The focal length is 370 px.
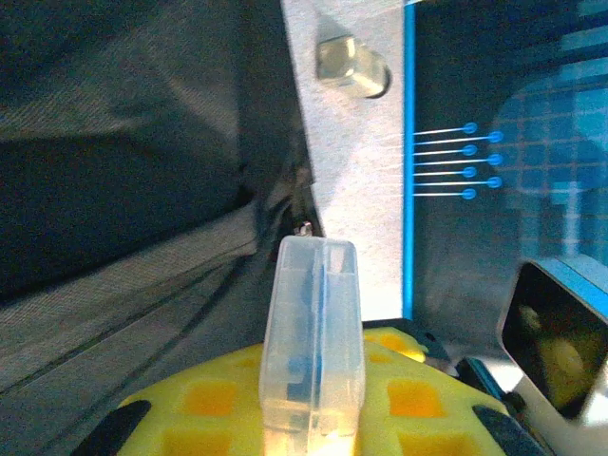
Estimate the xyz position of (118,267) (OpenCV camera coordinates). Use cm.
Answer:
(-6.8, 1.5, 13.6)

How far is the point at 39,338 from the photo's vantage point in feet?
0.440

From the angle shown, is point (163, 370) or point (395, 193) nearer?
point (163, 370)

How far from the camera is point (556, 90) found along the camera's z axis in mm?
549

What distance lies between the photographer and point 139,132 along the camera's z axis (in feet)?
0.471

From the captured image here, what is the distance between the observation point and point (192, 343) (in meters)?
0.199

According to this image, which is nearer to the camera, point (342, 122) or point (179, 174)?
point (179, 174)

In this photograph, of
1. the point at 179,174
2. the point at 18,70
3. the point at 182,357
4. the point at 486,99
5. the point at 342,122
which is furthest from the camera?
the point at 486,99

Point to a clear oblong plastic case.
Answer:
(313, 323)

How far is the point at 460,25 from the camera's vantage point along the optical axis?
24.35 inches

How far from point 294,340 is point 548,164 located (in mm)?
633

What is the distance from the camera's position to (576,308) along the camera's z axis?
11.7cm

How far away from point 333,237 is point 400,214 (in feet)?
0.707

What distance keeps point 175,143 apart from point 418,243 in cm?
59.3

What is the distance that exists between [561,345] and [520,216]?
0.531 metres

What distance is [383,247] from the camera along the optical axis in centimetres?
55.5

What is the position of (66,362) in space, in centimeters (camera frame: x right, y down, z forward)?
(-9.6, 5.5, 14.8)

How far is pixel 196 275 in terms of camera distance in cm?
19.3
